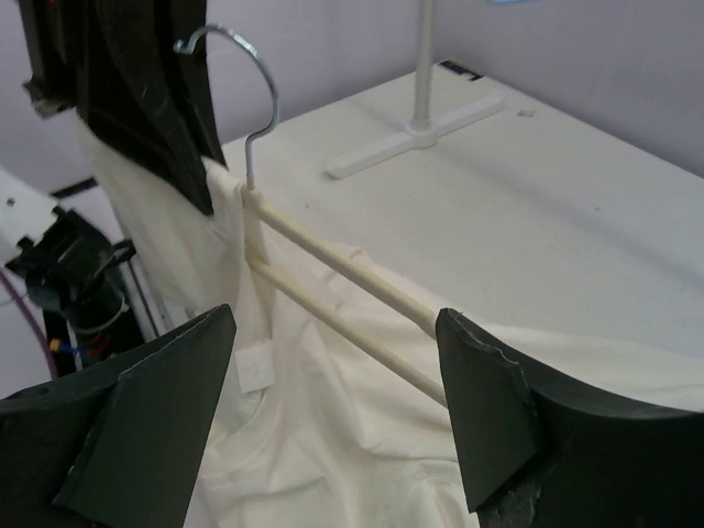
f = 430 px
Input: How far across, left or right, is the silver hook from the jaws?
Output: left: 7.4 centimeters
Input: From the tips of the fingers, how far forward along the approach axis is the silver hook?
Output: 12.4 centimeters
